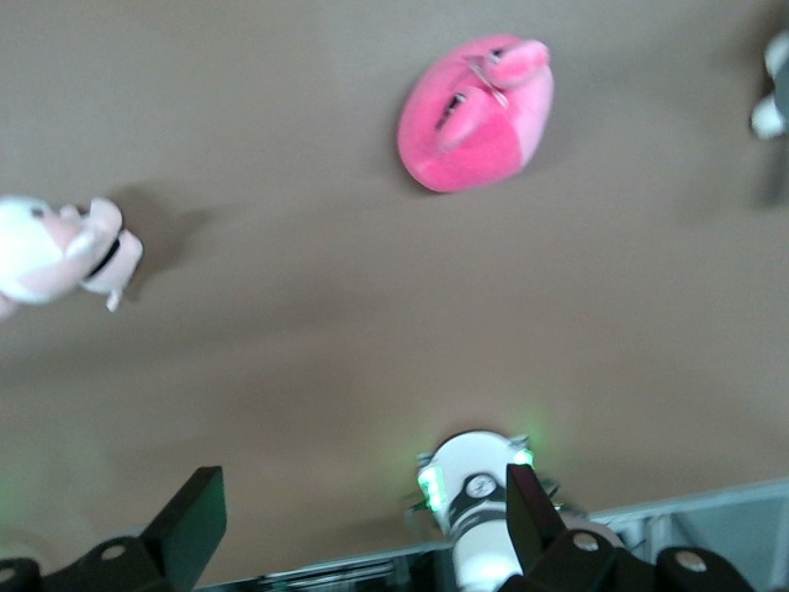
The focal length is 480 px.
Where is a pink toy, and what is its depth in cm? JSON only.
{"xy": [475, 114], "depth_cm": 48.3}
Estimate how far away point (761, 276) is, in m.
0.700
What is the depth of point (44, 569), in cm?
89.6
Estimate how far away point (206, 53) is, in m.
0.578
